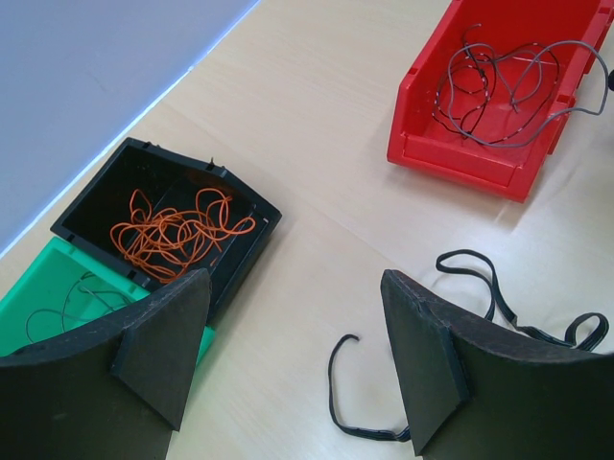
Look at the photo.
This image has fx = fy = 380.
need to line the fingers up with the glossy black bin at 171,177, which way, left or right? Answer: left
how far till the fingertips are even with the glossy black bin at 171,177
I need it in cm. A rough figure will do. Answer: 22
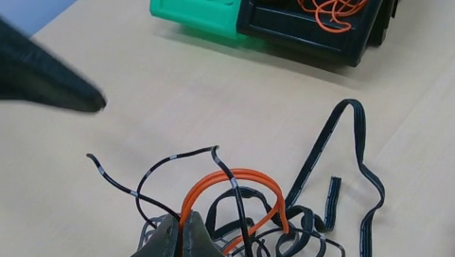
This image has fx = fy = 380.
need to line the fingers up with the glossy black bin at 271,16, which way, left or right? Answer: right
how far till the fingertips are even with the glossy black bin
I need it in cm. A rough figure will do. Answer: 24
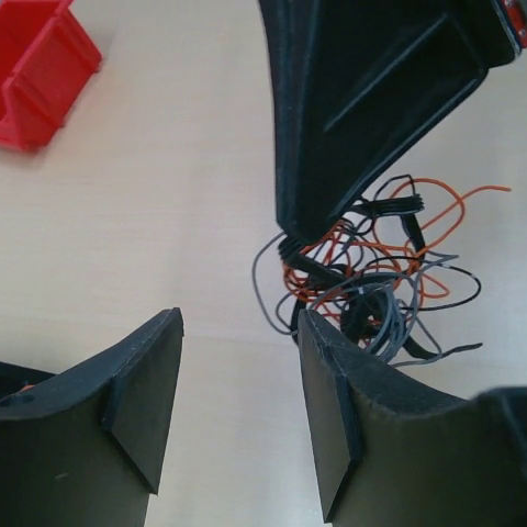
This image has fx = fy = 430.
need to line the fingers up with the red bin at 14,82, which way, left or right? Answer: left
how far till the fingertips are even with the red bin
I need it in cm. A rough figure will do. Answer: 35
